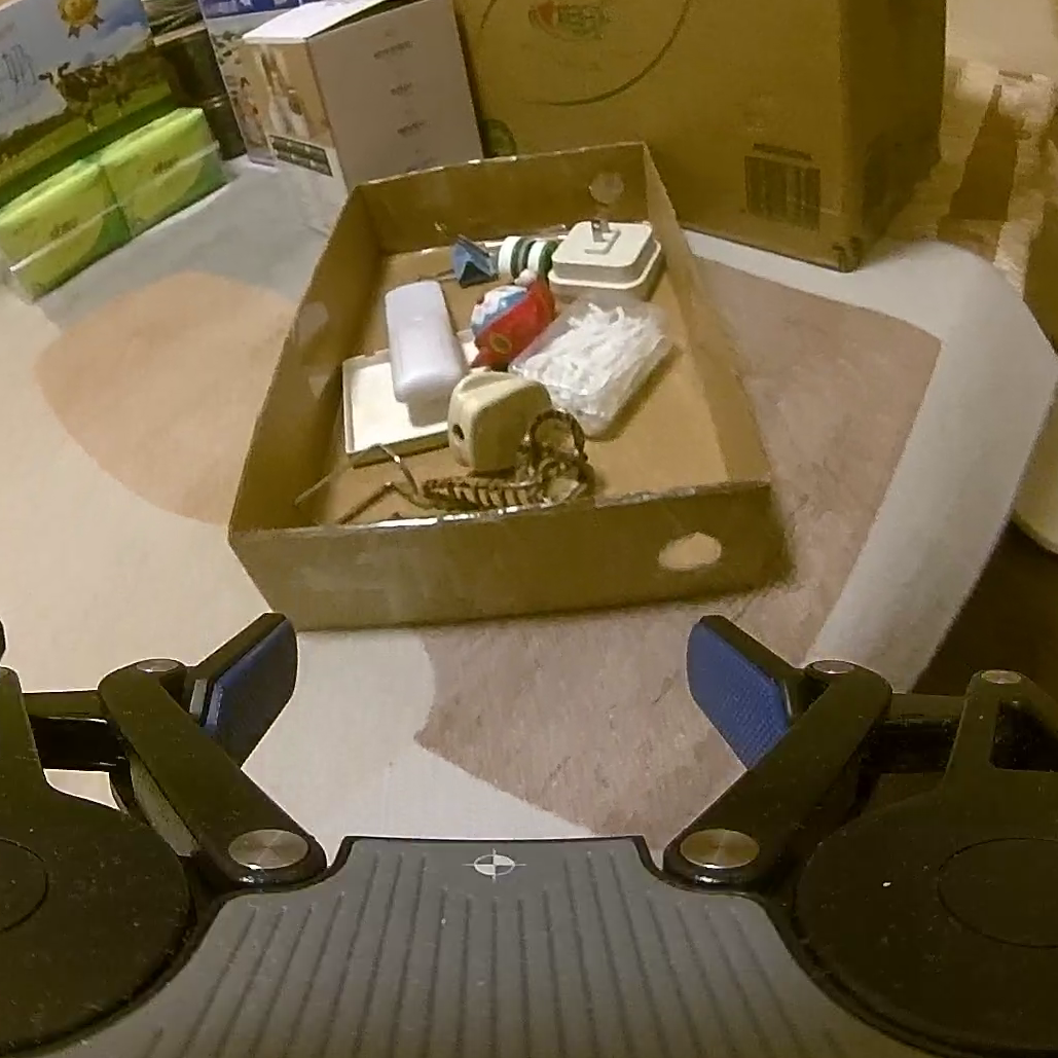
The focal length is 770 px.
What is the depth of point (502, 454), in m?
0.368
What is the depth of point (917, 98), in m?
0.472
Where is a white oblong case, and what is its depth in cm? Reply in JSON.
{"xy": [421, 350], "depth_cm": 42.1}
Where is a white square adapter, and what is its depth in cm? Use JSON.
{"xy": [604, 259], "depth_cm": 46.1}
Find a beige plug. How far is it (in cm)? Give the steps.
Position in the image: (490, 422)
Edge pixels: (461, 466), (518, 375)
Size in the image = sqrt((518 - 461)^2 + (466 - 375)^2) = 107 px
True size ≈ 5.1 cm
Depth = focal length * true size / size in the image = 770 * 5.1 / 107 = 36.7 cm
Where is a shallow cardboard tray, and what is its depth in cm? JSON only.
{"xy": [496, 566], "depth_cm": 29.6}
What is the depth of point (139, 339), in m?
0.567
